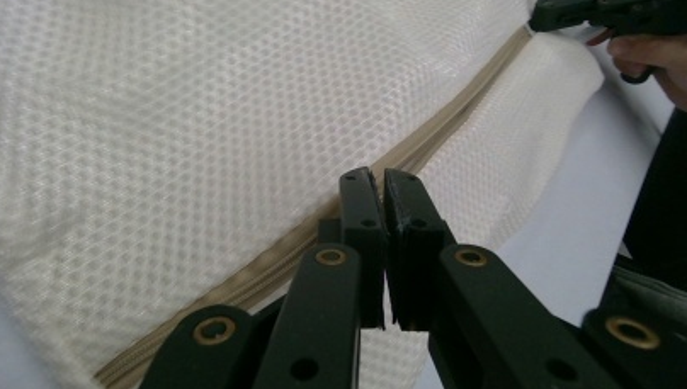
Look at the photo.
[request] Who is nearer to the camera, the point at 145,31 or the point at 592,192?
[A] the point at 592,192
[B] the point at 145,31
[reply] [B]
[request] Can you tell how far the point at 339,97 is from the camera?
[A] 0.17 m
[B] 0.02 m
[C] 0.04 m
[D] 0.09 m
[reply] [A]
[request] Which of the point at 633,165 and the point at 431,162 is the camera farther from?
[A] the point at 431,162
[B] the point at 633,165
[reply] [B]
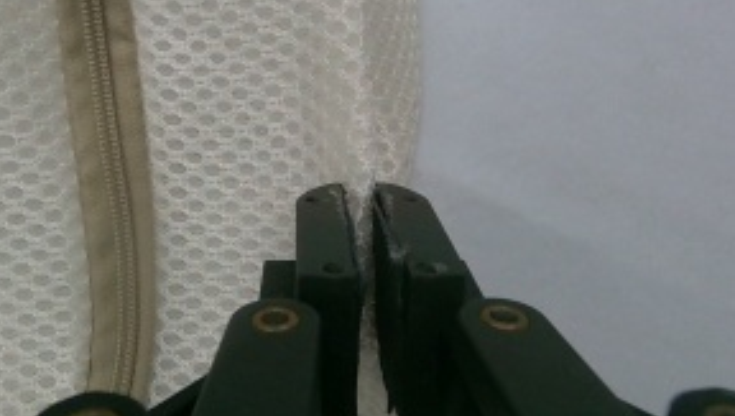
[request] Who is nearer to the camera, the point at 455,284 or the point at 187,200?
[A] the point at 455,284
[B] the point at 187,200
[reply] [A]
[request] Can you tell how far the point at 422,37 is from the camera?
[A] 0.06 m
[B] 0.09 m
[C] 0.17 m
[D] 0.12 m
[reply] [D]
[request] Which of the point at 682,261 and the point at 427,294 is the camera farther from?
[A] the point at 682,261
[B] the point at 427,294
[reply] [A]
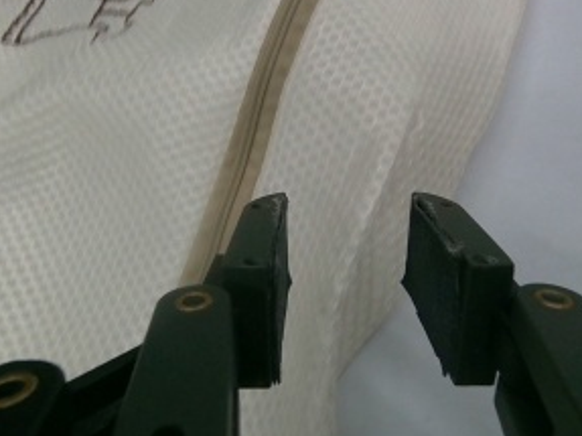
[request] Who is nearer to the camera, the point at 372,80 or the point at 453,232?
[A] the point at 453,232
[B] the point at 372,80
[reply] [A]
[request] Can you tell how far the point at 266,286 is from the camera?
[A] 0.08 m
[B] 0.12 m
[reply] [A]
[request] Which of the point at 31,175 and the point at 78,416 is the camera farther from?
[A] the point at 78,416
[B] the point at 31,175
[reply] [B]
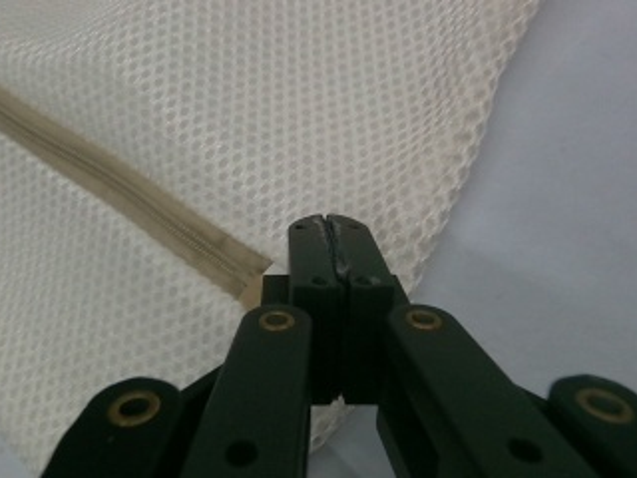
[request] Who is nearer to the camera, the point at 367,345 or the point at 68,247?
[A] the point at 68,247
[B] the point at 367,345
[reply] [B]
[request] Can you tell how far the point at 229,273 is from the camera?
[A] 0.21 m
[B] 0.12 m
[reply] [B]
[request] Which of the point at 468,371 and the point at 206,160 is the camera farther from?
[A] the point at 206,160
[B] the point at 468,371
[reply] [A]
